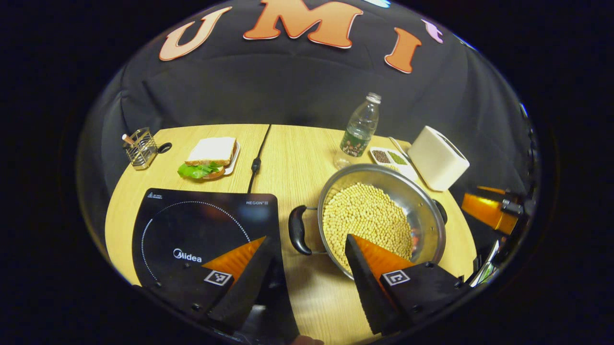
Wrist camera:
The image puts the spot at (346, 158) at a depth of 14.5 inches.
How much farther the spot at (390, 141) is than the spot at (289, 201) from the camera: 11.7 inches.
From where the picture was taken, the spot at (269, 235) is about 7.7 inches away.
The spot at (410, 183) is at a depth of 11.2 inches.
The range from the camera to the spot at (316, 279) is 7.2 inches.
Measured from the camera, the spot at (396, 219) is 10.8 inches away.
